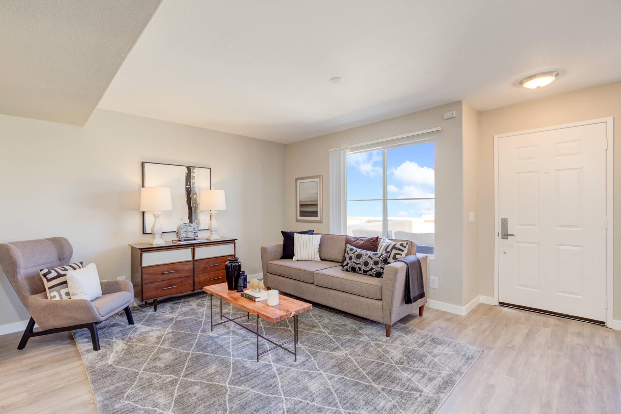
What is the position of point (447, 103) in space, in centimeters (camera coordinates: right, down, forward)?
(162, -123, 343)

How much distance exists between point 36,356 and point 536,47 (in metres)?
4.81

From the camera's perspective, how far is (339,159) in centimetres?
466

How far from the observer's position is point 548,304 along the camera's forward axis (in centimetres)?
331

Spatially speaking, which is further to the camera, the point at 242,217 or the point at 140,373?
the point at 242,217

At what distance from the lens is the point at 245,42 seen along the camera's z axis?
213cm

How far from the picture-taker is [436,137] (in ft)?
11.7

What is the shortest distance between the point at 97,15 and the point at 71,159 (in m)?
2.60

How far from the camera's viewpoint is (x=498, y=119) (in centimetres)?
362

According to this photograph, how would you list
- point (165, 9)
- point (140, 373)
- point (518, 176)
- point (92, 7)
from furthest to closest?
point (518, 176) > point (140, 373) > point (165, 9) > point (92, 7)

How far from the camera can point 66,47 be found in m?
1.72

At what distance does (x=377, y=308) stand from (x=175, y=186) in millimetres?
3145

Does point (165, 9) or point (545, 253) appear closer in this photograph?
point (165, 9)

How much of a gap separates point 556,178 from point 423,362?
102 inches

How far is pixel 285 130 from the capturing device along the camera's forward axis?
4605 millimetres

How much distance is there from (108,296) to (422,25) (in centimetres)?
354

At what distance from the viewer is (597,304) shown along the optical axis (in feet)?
9.86

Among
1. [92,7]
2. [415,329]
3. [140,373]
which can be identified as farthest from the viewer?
[415,329]

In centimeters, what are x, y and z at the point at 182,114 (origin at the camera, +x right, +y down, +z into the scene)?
(-168, -121, 379)

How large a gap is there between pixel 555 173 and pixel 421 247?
5.49ft

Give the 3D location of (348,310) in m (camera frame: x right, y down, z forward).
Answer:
(0.41, 1.10, 3.08)

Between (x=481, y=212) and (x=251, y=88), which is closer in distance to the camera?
(x=251, y=88)

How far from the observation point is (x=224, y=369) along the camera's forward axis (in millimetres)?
2215
